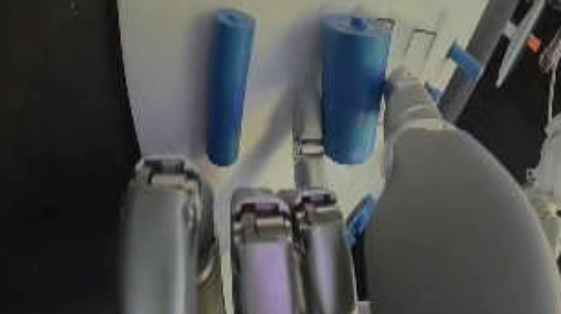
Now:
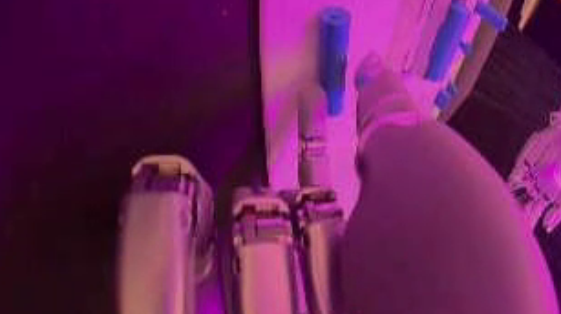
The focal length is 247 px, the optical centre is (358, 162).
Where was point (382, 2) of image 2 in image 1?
[320, 14]
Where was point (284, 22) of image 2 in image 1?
[159, 16]
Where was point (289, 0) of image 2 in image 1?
out of view
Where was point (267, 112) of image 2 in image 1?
[143, 136]
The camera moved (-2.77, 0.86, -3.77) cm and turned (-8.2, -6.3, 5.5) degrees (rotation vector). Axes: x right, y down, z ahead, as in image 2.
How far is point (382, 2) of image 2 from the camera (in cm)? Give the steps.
In image 1: (320, 14)
Lens distortion: too large to triangulate
Depth ≈ 14.0 cm
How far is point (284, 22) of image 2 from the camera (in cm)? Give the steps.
In image 1: (159, 16)
Lens distortion: too large to triangulate
Depth ≈ 9.6 cm
